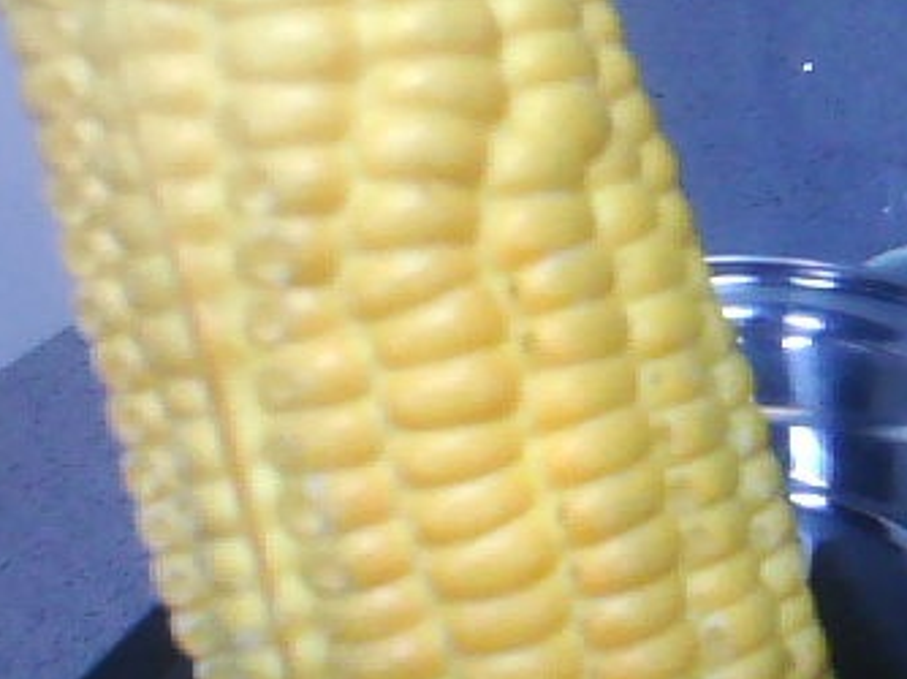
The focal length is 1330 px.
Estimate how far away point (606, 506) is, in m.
0.086
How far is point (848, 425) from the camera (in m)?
0.415
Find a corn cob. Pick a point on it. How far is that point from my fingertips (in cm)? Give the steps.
Where the fingertips would meet: at (532, 639), depth ≈ 12.0 cm
Corn cob: at (449, 468), depth ≈ 8.4 cm
Forward = object depth - fingertip depth = 8.4 - 12.0 = -3.6 cm
Right of the fingertips ≈ -0.5 cm
Down from the fingertips ≈ -2.0 cm
Straight-line distance = sqrt(forward^2 + right^2 + down^2) = sqrt((-3.6)^2 + (-0.5)^2 + (-2.0)^2) = 4.1 cm
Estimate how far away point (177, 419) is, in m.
0.089
